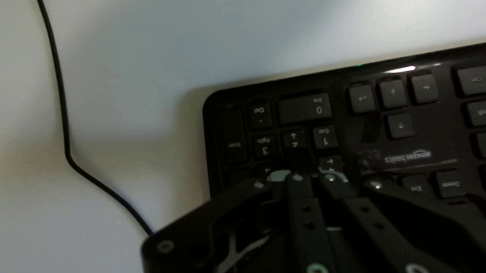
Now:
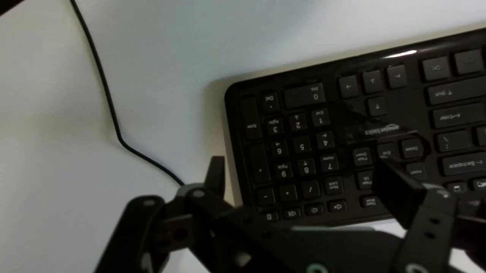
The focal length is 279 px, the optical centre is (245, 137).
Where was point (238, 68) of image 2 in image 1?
[223, 75]
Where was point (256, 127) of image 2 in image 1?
[239, 146]
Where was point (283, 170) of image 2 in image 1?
hidden
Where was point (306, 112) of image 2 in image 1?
[306, 130]
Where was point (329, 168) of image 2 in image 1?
hidden
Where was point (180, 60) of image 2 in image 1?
[153, 64]
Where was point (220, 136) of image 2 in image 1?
[194, 158]
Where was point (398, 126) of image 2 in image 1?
[429, 153]
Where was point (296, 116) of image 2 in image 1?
[293, 134]
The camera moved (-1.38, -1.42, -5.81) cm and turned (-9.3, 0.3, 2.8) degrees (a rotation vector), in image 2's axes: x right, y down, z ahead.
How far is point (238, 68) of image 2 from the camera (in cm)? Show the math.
In image 1: (223, 75)
Lens distortion: small
Without the rotation = (223, 75) rotated by (9.3, -0.3, -2.8) degrees = (216, 26)
Shift in y = 26 − 68 = -42 px
Pixels from centre = 26 − 137 = -111 px
Depth = (focal length × move down − pixels from centre × move ahead) ÷ shift = (279 × (-1.42) − (-111) × (-5.81)) ÷ (-42) = (-396.18 − 644.91) ÷ (-42) = -1041.09 ÷ (-42) = 24.8 cm
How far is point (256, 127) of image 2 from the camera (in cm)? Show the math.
In image 1: (239, 146)
Lens distortion: small
Without the rotation = (239, 146) rotated by (9.3, -0.3, -2.8) degrees = (237, 101)
Shift in y = 101 − 127 = -26 px
Pixels from centre = 101 − 137 = -36 px
Depth = (focal length × move down − pixels from centre × move ahead) ÷ shift = (279 × (-1.42) − (-36) × (-5.81)) ÷ (-26) = (-396.18 − 209.16) ÷ (-26) = -605.34 ÷ (-26) = 23.3 cm
